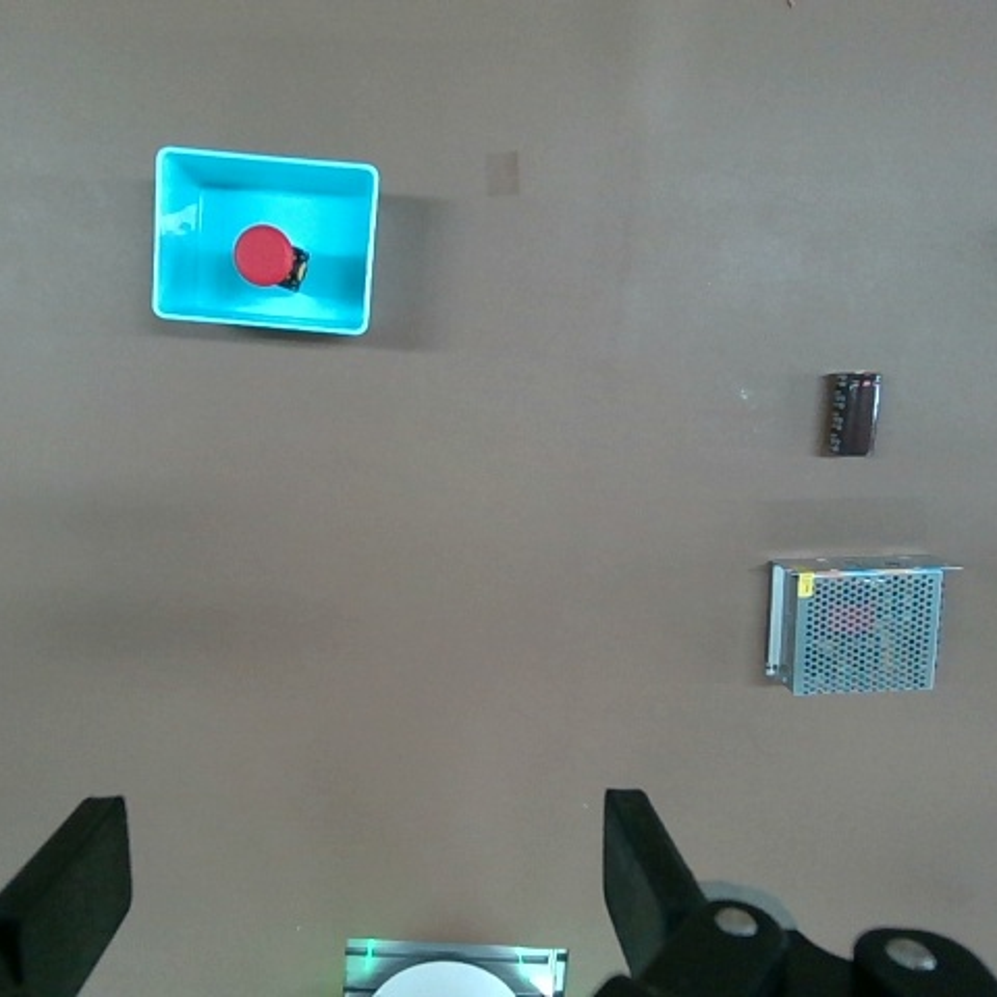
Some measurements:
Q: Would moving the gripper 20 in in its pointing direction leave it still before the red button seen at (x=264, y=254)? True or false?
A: False
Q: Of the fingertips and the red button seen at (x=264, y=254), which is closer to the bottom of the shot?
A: The fingertips
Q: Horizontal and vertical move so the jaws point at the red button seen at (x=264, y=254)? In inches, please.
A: left 3.6; up 7.6
